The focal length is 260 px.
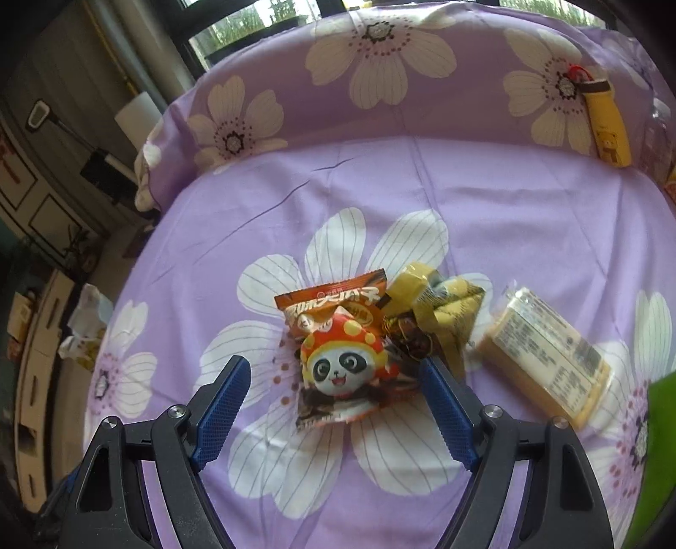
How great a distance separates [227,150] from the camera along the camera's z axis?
1.405 feet

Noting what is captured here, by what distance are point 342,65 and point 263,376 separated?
410 millimetres

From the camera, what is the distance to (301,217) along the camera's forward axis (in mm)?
257

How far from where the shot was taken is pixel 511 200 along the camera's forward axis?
202mm

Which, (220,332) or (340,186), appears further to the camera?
(340,186)

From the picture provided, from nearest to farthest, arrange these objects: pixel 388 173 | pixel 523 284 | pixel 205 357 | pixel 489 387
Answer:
1. pixel 489 387
2. pixel 523 284
3. pixel 205 357
4. pixel 388 173

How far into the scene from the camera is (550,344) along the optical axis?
0.12m

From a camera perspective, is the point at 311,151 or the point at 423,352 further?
the point at 311,151

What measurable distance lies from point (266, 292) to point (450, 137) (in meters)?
0.30

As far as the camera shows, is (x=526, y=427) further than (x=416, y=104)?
No

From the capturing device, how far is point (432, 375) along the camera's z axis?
0.10 meters

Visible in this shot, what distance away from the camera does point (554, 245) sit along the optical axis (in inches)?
6.54

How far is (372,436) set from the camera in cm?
14.5

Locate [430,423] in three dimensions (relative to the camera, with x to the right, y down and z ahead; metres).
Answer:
(0.059, 0.084, 0.140)

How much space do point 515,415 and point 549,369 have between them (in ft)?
0.12

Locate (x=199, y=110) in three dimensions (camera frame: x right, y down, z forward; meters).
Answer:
(-0.266, -0.349, 0.368)

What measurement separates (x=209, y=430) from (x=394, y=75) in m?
0.42

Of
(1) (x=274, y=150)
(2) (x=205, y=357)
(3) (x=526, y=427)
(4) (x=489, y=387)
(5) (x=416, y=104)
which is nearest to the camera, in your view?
(3) (x=526, y=427)

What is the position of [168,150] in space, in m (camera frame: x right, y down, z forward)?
(-0.333, -0.277, 0.386)

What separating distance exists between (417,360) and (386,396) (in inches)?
1.12

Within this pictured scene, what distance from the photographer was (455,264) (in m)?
0.19

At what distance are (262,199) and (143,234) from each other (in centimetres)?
133.6

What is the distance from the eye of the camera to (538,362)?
0.12 meters
